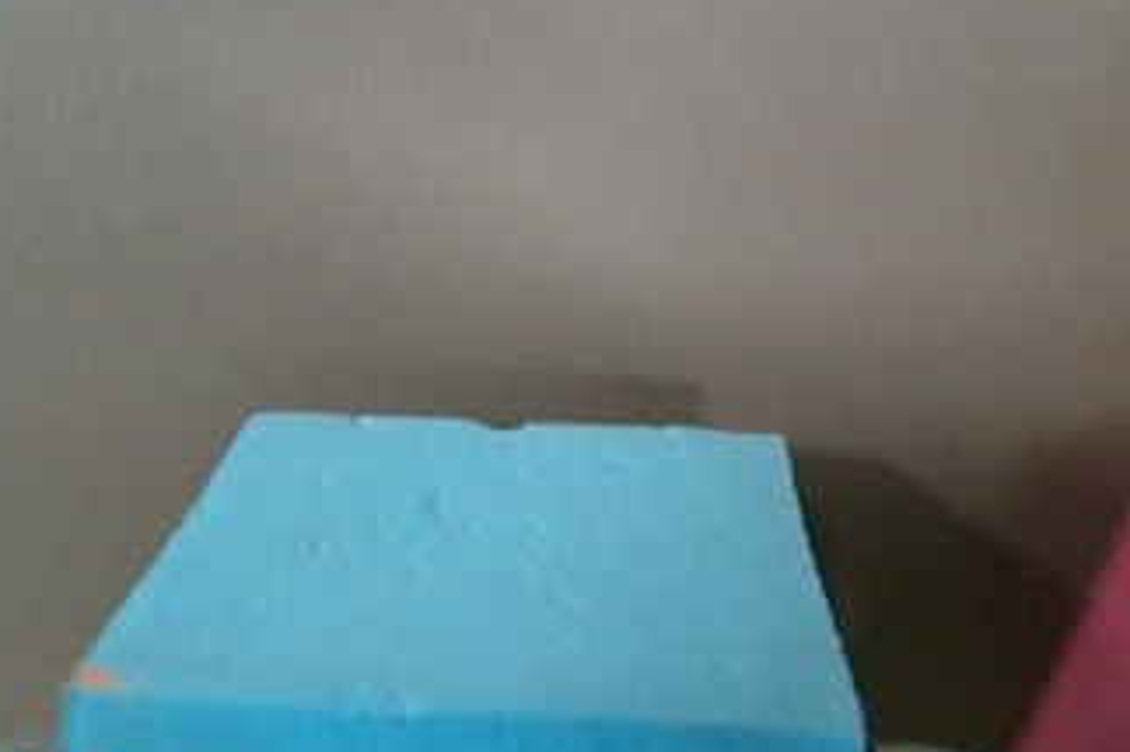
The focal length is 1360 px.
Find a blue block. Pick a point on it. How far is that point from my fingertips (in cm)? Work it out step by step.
Where the fingertips would meet: pixel (499, 706), depth ≈ 16.4 cm
Blue block: pixel (470, 718), depth ≈ 10.0 cm
Forward = object depth - fingertip depth = 10.0 - 16.4 = -6.4 cm
Right of the fingertips ≈ 0.2 cm
Down from the fingertips ≈ -2.3 cm
Straight-line distance = sqrt(forward^2 + right^2 + down^2) = sqrt((-6.4)^2 + 0.2^2 + (-2.3)^2) = 6.8 cm
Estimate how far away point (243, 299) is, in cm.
18.0
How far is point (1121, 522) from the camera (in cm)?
17.8
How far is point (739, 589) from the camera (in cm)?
12.0
